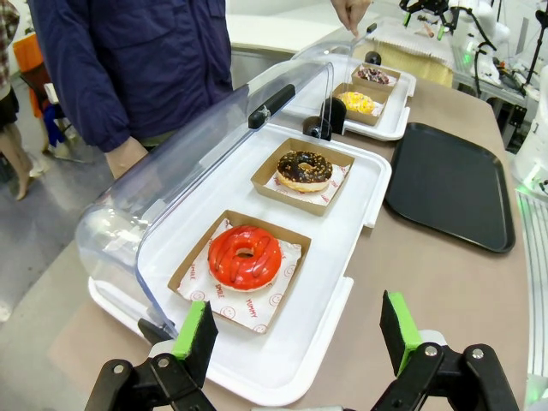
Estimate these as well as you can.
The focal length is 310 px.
Prompt: How wide does the hand have to open to take the donut at [244, 256]? Report lengths in inches. Round it.
Response: 4

Prompt: Of the tray at [448, 184] and the donut at [244, 256], which one is farther from the camera?
Response: tray

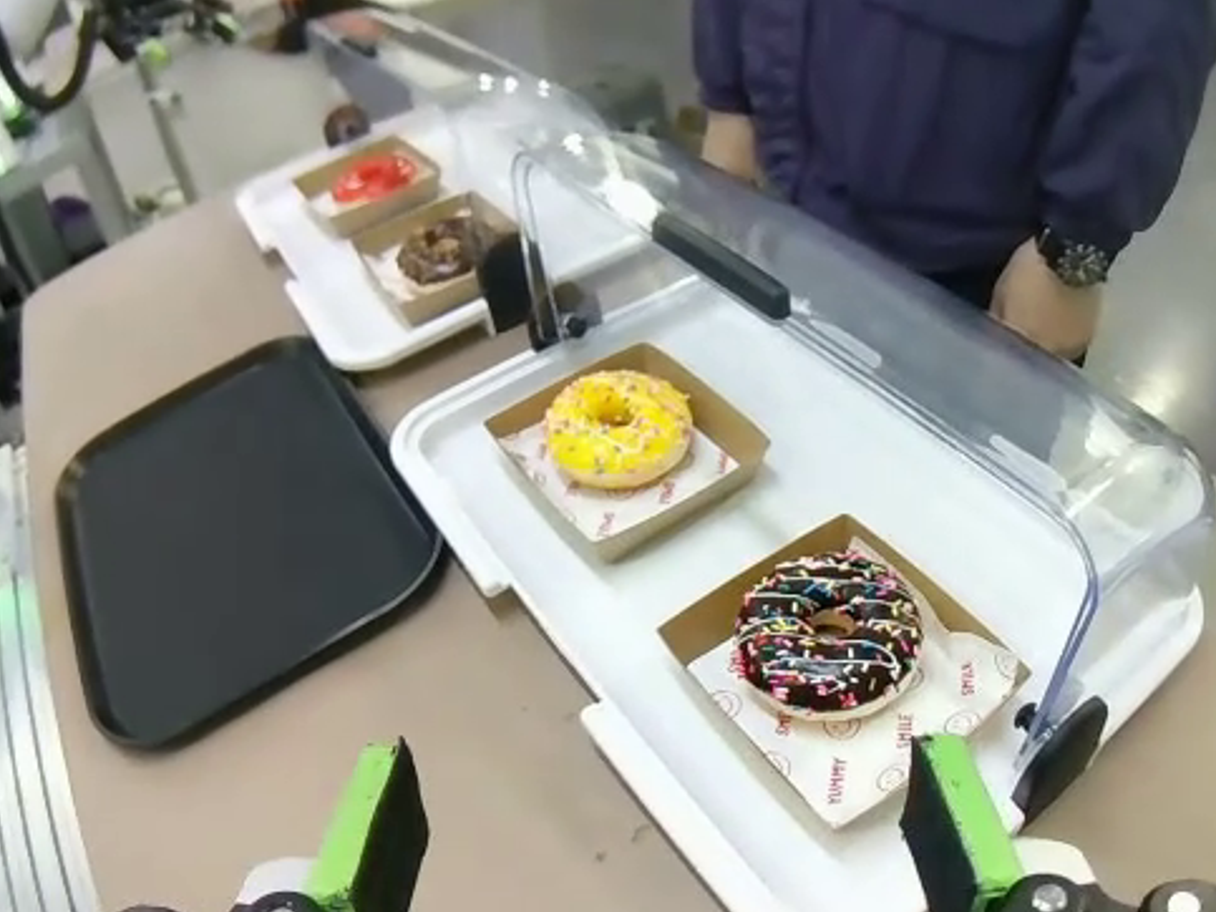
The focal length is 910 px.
Prompt: How wide does the hand have to open to take the yellow donut? Report lengths in inches. Round it.
Response: 4

